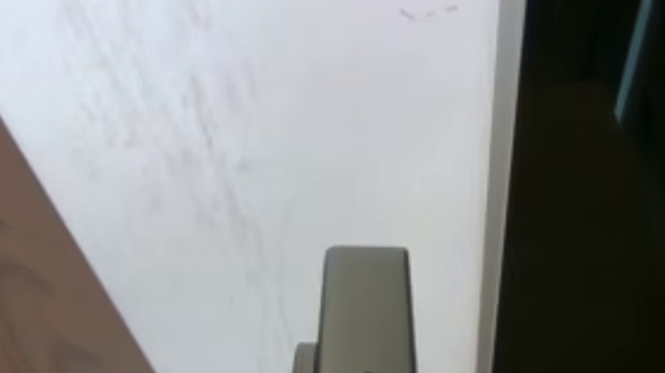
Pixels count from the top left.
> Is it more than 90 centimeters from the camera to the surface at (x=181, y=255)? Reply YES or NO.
NO
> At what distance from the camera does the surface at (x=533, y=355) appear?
Roughly 125.7 centimeters from the viewpoint.
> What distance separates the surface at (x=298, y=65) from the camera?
It's about 55.6 centimeters away.
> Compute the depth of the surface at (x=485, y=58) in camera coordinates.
Roughly 55.5 centimeters from the viewpoint.
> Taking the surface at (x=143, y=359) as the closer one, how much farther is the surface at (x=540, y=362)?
My estimate is 44.5 centimeters.
